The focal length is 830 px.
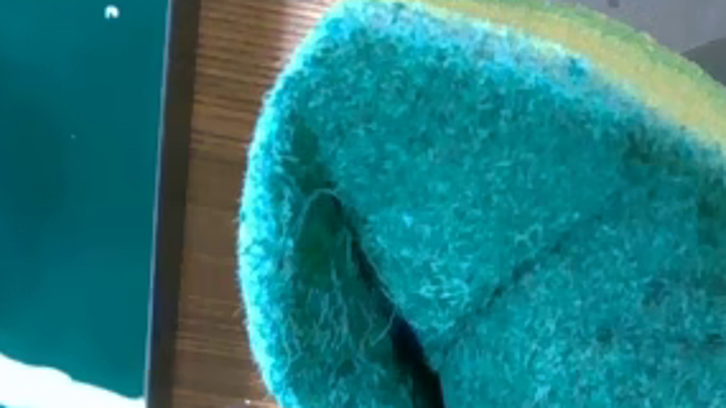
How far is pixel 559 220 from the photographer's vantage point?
0.224 feet

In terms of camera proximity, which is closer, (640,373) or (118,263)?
(640,373)

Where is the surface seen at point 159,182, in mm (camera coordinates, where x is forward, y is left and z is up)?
(251, 57, 6)

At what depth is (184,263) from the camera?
0.281 meters

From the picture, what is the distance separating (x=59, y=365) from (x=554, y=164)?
262 mm

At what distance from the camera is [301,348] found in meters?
0.074

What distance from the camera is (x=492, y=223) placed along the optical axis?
0.230ft

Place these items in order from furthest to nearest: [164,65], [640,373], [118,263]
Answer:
[118,263] → [164,65] → [640,373]

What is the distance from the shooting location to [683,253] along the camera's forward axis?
0.066 m

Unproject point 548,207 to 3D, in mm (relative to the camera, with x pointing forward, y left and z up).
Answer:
(68, -16, 0)

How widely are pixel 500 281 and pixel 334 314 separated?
15mm

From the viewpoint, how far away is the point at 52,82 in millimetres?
270

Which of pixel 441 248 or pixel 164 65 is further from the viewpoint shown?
pixel 164 65

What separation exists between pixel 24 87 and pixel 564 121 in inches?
9.48

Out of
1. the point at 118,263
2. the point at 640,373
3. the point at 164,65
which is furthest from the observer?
the point at 118,263

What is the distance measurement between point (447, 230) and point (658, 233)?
0.018 metres

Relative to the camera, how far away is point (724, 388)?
0.069m

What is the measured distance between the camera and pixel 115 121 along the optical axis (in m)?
0.270

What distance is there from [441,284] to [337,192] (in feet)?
0.041

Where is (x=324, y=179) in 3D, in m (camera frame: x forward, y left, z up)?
(0.071, 0.003, 0.002)

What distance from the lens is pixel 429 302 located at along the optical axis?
7.6cm

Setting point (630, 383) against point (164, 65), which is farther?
point (164, 65)
